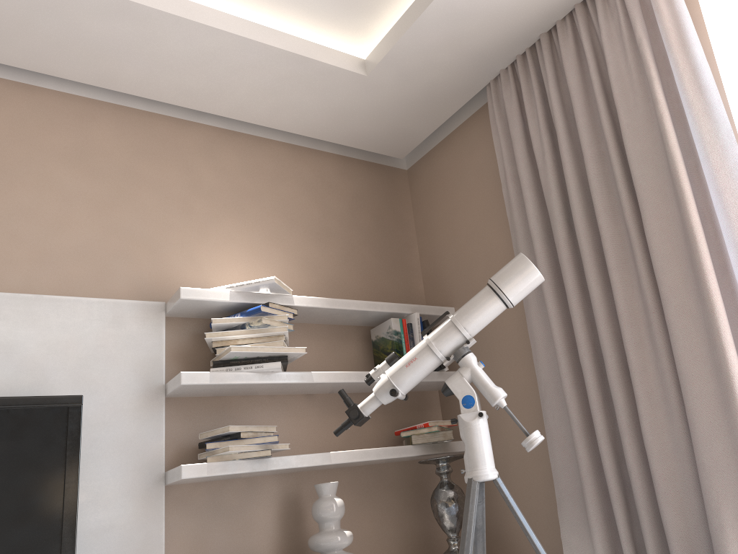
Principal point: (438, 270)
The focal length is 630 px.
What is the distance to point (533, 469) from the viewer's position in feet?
8.76

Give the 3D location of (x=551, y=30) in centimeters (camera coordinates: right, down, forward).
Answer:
(48, -103, 271)

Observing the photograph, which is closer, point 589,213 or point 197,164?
point 589,213

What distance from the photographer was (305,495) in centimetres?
264

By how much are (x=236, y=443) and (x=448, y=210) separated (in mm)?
1585

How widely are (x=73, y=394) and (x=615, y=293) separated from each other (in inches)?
76.1

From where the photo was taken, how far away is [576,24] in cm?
260

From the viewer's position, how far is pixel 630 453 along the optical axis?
207 cm

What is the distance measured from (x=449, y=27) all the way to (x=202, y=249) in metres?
1.41

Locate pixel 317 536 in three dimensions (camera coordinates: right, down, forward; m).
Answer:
(-0.46, 1.00, 2.38)

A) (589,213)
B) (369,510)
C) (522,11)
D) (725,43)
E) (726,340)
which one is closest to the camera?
(726,340)

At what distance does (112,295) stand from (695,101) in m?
2.25

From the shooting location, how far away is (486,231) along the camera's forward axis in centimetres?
306

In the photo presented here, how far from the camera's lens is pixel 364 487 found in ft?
9.23

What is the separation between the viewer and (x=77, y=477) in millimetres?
2033

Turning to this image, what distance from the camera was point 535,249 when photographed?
257cm

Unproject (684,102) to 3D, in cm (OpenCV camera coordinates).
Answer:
(82, -56, 211)

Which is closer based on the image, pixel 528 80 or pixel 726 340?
pixel 726 340

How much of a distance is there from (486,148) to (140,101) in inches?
63.1

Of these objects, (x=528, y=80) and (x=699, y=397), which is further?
(x=528, y=80)

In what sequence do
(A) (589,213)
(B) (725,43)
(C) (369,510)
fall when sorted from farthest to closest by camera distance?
(C) (369,510) → (A) (589,213) → (B) (725,43)

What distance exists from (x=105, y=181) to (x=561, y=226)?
6.12ft

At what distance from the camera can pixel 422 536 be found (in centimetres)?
290
